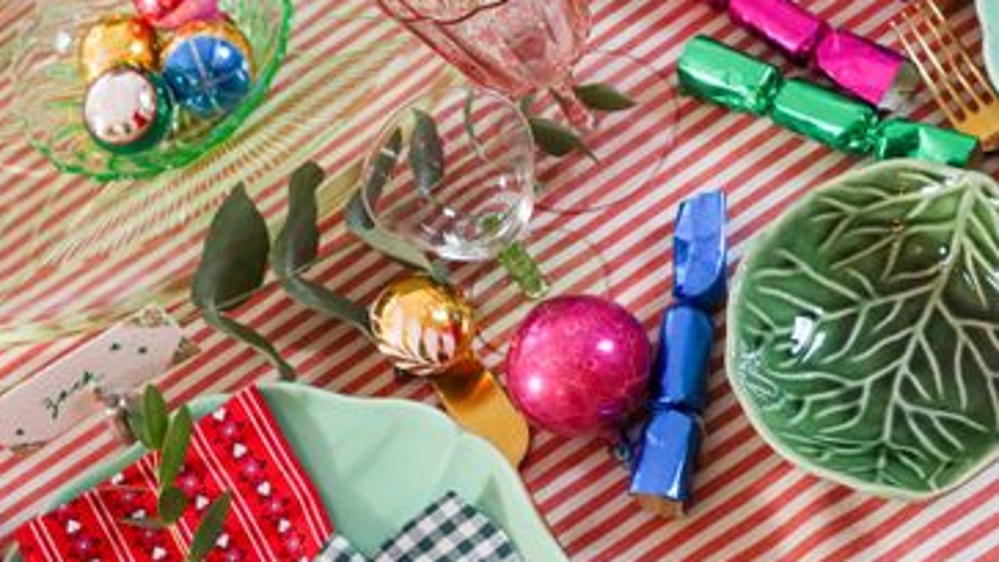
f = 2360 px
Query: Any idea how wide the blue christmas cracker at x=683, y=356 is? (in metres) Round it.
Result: ~0.02 m
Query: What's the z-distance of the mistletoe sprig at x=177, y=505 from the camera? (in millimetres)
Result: ~1024 mm
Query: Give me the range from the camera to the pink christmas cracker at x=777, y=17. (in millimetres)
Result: ~1087 mm
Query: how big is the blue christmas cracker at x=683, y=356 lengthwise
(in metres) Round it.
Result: ~0.14 m
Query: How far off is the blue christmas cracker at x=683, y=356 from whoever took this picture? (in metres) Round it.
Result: ~1.03 m
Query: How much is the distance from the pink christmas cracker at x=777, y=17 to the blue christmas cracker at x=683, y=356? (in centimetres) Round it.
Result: ~17 cm
